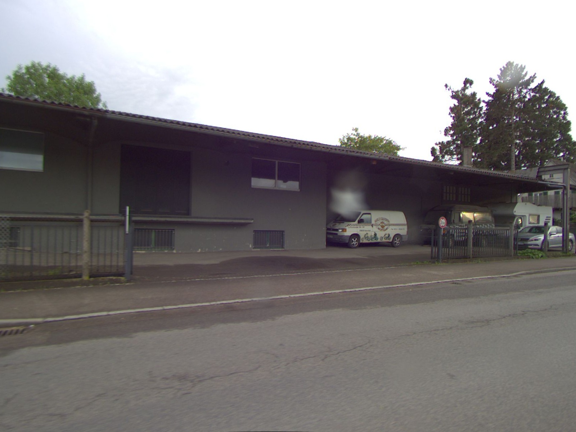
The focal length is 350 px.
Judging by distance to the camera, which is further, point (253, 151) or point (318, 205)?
point (318, 205)

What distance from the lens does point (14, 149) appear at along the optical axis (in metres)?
11.3

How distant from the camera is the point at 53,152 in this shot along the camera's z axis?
38.4 feet

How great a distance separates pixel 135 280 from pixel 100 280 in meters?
0.76

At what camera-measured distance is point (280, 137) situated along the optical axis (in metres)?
12.3

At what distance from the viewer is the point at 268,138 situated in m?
11.9

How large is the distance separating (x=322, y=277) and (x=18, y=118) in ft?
35.9

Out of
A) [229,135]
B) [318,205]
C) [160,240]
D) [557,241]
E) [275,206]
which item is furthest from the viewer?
[557,241]

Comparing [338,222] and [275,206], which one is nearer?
[275,206]

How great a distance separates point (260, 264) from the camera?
36.7ft

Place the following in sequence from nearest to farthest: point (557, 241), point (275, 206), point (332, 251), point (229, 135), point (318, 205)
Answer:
point (229, 135) < point (332, 251) < point (275, 206) < point (318, 205) < point (557, 241)

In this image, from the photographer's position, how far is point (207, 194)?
47.4 feet

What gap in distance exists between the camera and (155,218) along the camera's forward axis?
1320 cm

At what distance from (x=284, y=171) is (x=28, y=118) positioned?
12.3 meters

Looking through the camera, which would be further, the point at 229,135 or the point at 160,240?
the point at 160,240

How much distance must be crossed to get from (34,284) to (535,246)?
2323cm

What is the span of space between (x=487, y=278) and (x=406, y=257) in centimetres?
378

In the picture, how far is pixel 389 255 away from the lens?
48.5ft

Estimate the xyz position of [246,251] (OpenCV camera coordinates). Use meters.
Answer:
(-1.65, 1.35, 13.98)

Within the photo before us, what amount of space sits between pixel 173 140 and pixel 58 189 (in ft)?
14.2

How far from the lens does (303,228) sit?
1693 centimetres

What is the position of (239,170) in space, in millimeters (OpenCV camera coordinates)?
(-2094, -1915, 15282)

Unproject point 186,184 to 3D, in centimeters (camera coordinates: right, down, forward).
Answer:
(-415, -123, 1430)
